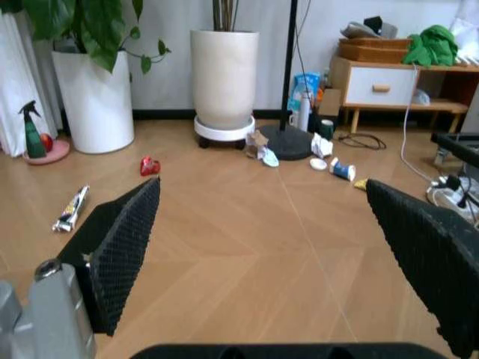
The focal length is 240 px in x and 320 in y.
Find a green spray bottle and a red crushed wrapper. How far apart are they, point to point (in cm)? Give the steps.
Green spray bottle: pixel (35, 149), depth ≈ 127.0 cm
Red crushed wrapper: pixel (150, 166), depth ≈ 123.1 cm
Gap across the image ≈ 63.8 cm
Depth gap = 127.0 - 123.1 = 3.9 cm
Total distance = √(gap across the image² + depth gap²) = √(63.8² + 3.9²) = 63.9 cm
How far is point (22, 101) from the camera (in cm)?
129.0
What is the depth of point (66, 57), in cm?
120.7
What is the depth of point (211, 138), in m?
1.437
